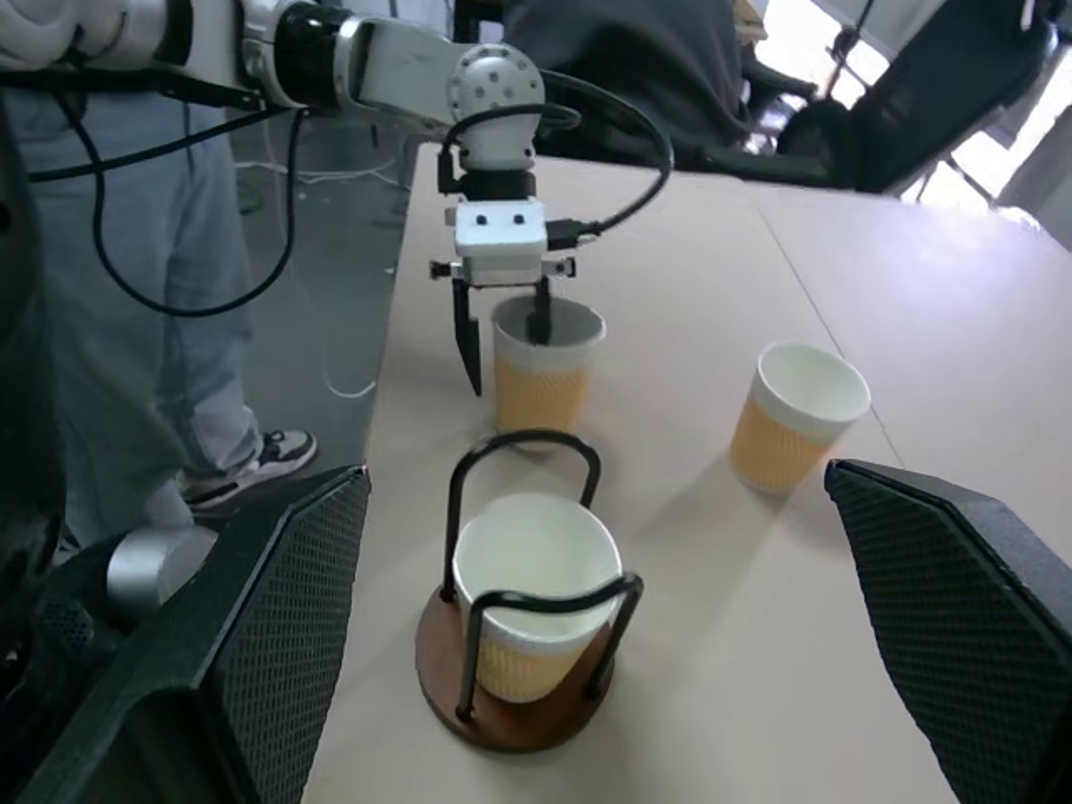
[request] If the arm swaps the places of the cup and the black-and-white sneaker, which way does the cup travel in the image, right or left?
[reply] Left
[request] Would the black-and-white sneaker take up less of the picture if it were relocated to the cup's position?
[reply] No
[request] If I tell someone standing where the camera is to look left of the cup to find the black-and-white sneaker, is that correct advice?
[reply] Yes
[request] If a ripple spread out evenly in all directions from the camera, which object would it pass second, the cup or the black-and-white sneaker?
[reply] The black-and-white sneaker
